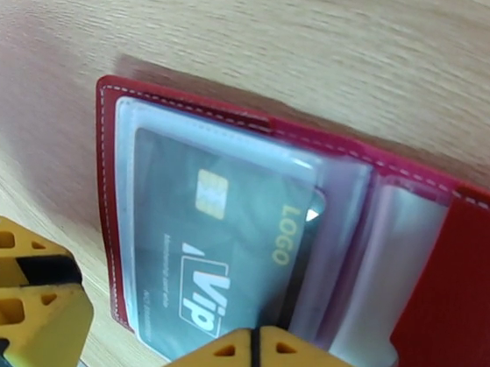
Looking from the camera, where would a wedge on the card near (213,252) stop it from drifting sideways into the sleeves near (344,236), right or left?
Answer: Right.
To move the card near (213,252) onto the spot of the sleeves near (344,236) by the shortest path, which way does it go in the image, left or right?
Answer: Right.
